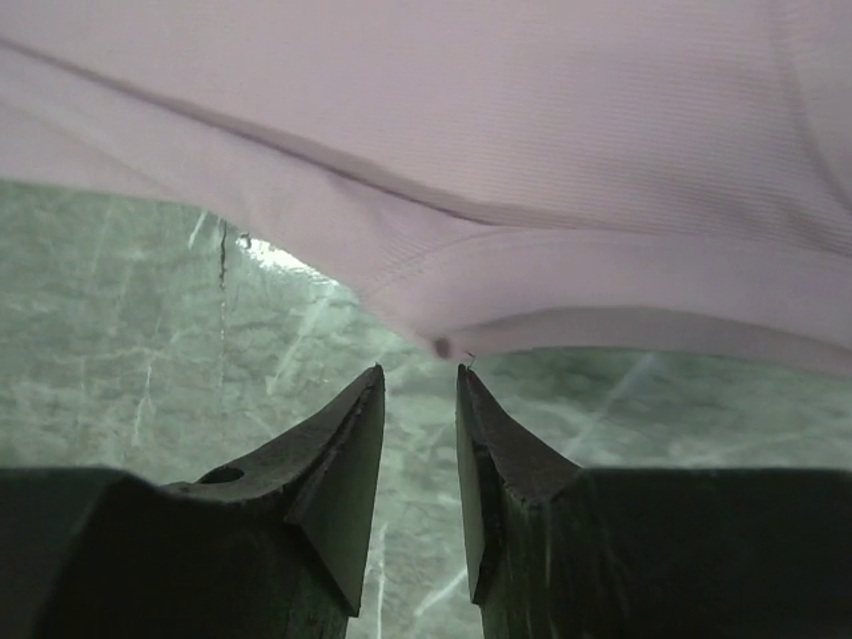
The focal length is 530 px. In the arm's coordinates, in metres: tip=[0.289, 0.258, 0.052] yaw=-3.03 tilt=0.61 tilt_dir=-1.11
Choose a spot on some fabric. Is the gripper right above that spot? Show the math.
Fabric: at (534, 173)
Where the gripper would land: (436, 356)
Offset right in the picture ≈ 0.026 m
Offset up in the picture ≈ 0.056 m
Picture right, in the arm's axes = (cos(yaw), sin(yaw)) = (cos(-3.03), sin(-3.03)) = (-0.994, -0.111)
Picture up, in the arm's axes = (-sin(yaw), cos(yaw)) = (0.111, -0.994)
Move = offset right × picture right + offset up × picture up = 0.026 × (-0.994, -0.111) + 0.056 × (0.111, -0.994) = (-0.020, -0.059) m
Target = tip + move = (0.289, 0.258) + (-0.020, -0.059) = (0.269, 0.199) m
Length of the move = √((-0.020)² + (-0.059)²) = 0.062 m
Lined up (within 0.02 m)? 0.062 ≥ 0.02, so no
